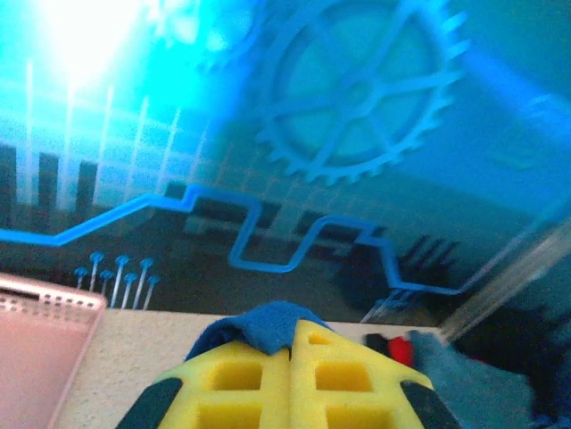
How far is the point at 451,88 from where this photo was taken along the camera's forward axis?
0.472 m

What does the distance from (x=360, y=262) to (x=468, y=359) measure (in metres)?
0.308

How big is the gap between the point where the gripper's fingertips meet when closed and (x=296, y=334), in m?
0.014

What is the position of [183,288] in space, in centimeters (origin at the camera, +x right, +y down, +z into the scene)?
(-18.3, 13.2, 62.0)

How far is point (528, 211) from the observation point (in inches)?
27.26

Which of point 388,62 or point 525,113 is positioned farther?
point 525,113

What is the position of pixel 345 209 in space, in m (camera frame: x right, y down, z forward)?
(0.101, -0.007, 0.583)

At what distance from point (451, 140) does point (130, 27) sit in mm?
458

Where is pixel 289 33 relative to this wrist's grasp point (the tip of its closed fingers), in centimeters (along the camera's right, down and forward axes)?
(0.3, -23.5, 29.1)

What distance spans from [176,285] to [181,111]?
0.324 meters

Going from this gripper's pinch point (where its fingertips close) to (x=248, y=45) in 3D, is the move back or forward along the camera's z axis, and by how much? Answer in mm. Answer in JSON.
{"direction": "forward", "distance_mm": 289}

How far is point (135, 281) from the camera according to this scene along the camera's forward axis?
0.582 m

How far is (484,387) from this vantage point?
2.209 feet

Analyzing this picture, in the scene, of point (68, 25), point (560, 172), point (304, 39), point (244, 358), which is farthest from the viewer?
point (560, 172)

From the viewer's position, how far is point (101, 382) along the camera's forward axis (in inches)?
20.39

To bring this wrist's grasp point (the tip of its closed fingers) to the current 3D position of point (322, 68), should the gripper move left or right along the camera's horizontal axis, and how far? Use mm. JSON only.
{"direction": "right", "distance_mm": 43}

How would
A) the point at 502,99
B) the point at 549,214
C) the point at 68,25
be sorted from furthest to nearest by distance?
the point at 549,214, the point at 502,99, the point at 68,25

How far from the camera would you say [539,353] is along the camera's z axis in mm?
749

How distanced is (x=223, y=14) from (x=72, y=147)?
0.236m

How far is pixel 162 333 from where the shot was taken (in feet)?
2.019

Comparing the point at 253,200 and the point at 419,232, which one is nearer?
the point at 253,200

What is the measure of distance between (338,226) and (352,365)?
0.543 m

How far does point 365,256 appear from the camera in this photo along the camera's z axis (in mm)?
677

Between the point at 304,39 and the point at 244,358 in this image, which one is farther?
the point at 304,39

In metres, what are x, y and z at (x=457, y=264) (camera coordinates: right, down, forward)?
(0.382, 0.113, 0.767)

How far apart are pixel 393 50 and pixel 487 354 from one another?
0.783 meters

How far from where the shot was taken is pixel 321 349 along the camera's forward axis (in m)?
0.074
